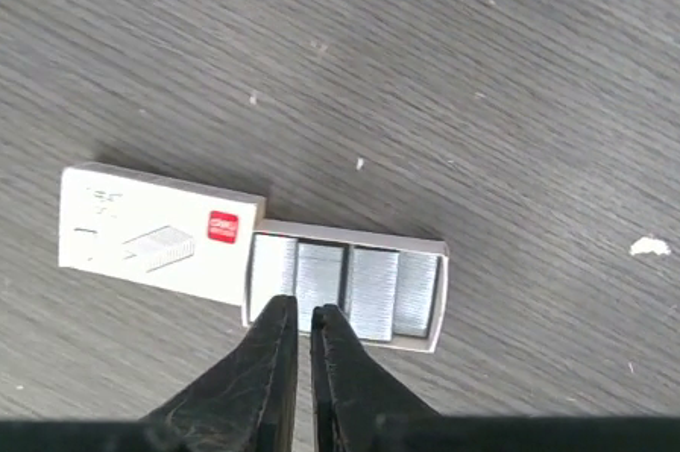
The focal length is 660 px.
What's the actual width across the white carton at [157, 231]? Answer in centimetres. Reply in plain English.

That'd be about 3.2 cm.

The white carton at [157, 231] — real length? Answer in centimetres. Reply in plain English.

5.4 cm, roughly.

